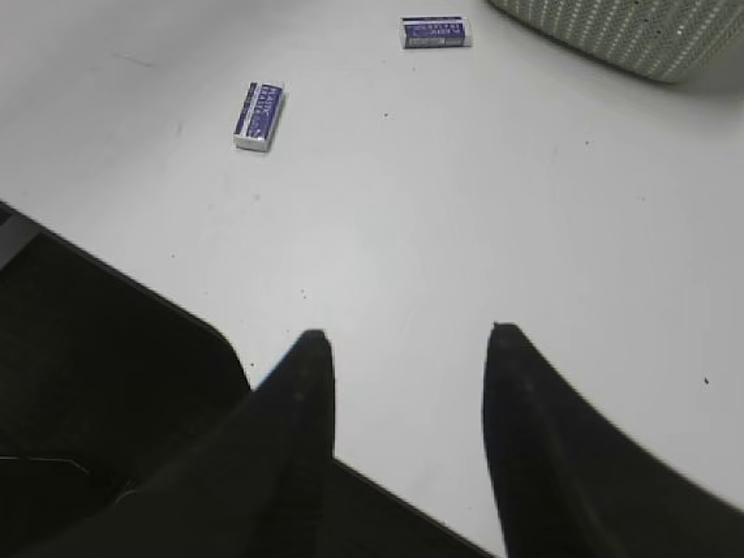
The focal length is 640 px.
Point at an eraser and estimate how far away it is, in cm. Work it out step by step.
Position in the image: (258, 114)
Edges: (241, 111), (277, 123)
Size in pixels = sqrt((277 - 241)**2 + (123 - 111)**2) = 38 px
Actual size ~ 2.2 cm
Depth = focal length * actual size / size in pixels = 640 * 2.2 / 38 = 37.1 cm
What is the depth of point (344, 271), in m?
0.35
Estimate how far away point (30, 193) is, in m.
0.36
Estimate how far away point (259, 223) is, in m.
0.36
